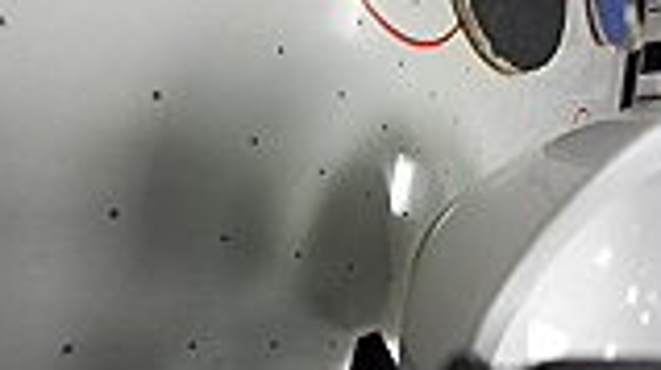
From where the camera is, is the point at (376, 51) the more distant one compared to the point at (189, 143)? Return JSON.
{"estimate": true}
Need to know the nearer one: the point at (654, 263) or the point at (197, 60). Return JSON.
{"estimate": "point at (197, 60)"}
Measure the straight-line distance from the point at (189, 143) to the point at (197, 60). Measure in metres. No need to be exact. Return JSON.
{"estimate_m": 0.02}
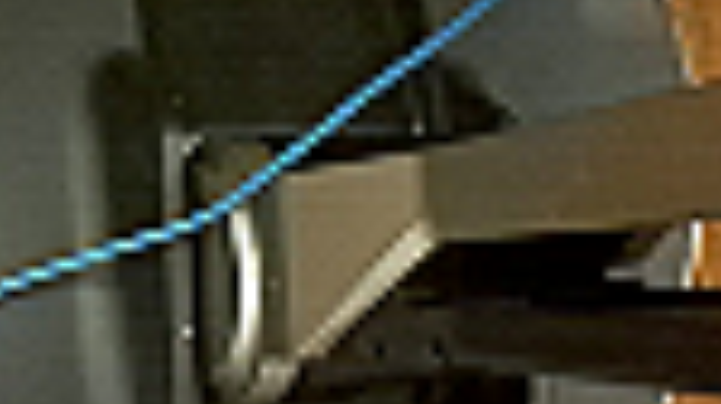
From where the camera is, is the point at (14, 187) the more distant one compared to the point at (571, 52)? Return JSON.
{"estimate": false}
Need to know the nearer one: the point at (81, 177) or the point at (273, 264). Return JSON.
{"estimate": "point at (273, 264)"}
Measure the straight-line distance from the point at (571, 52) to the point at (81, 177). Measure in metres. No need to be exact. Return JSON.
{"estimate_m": 0.35}
